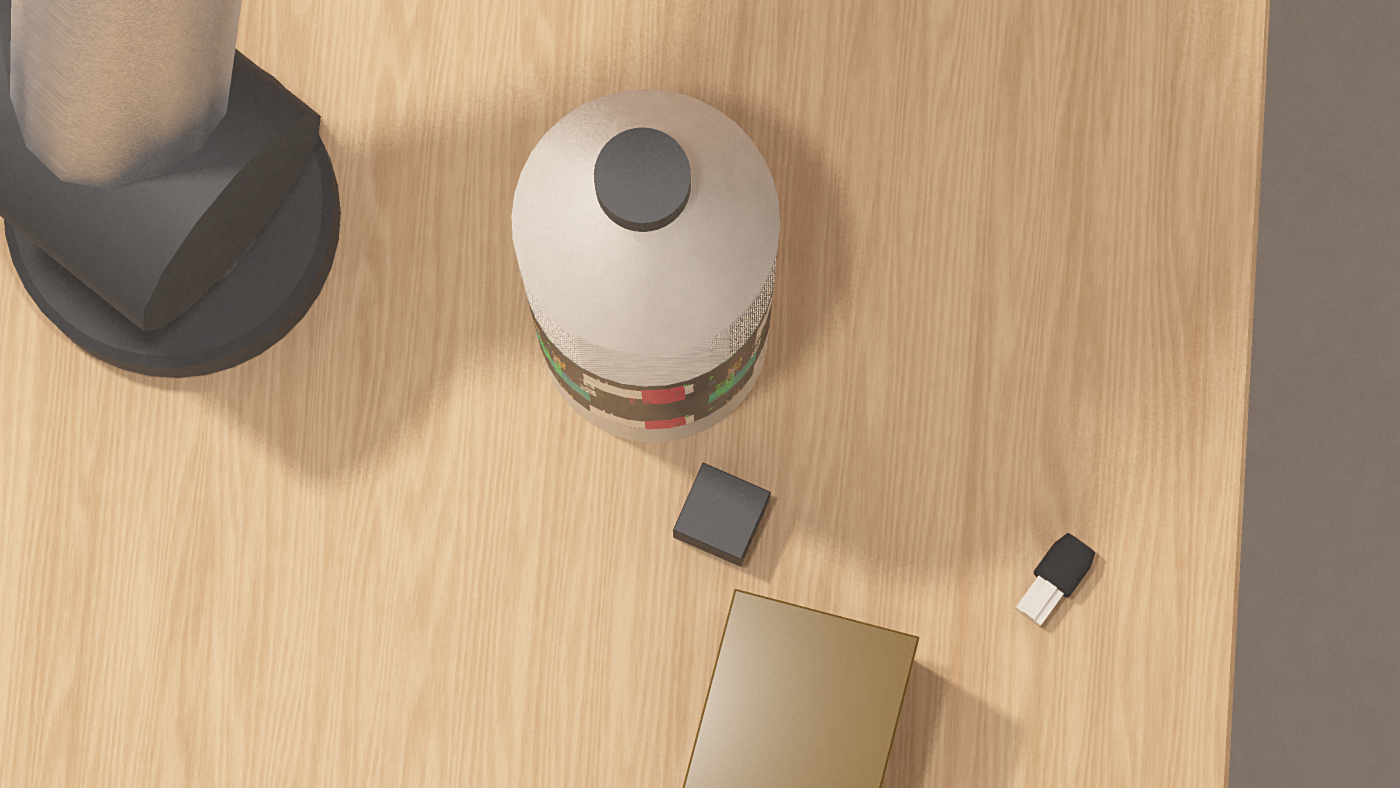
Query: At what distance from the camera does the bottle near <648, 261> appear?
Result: 1.29 m
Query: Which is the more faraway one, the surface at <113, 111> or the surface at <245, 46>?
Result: The surface at <245, 46>
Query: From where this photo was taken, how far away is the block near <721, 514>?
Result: 1.53 m
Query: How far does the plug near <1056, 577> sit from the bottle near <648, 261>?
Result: 0.31 m
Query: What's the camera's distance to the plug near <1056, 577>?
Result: 1.54 m
